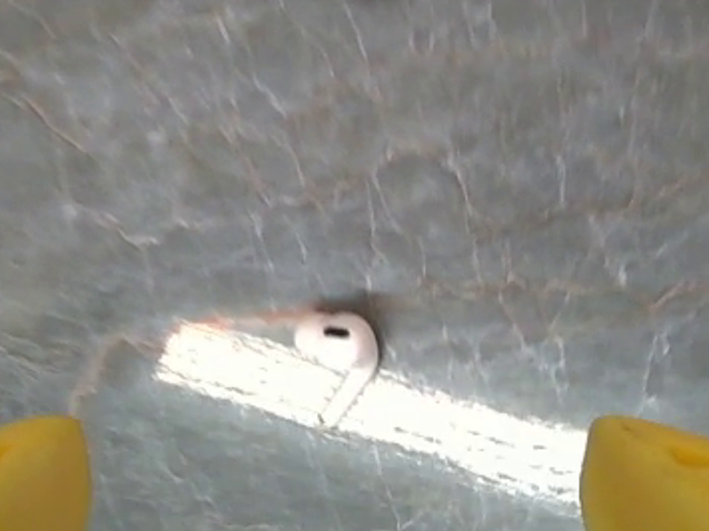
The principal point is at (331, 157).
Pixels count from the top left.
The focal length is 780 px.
Prompt: Give me the signed offset of the white earbud from the camera along each of the axes x forward, y left, z up, in centimetres.
Response: (20.1, -0.2, -4.8)

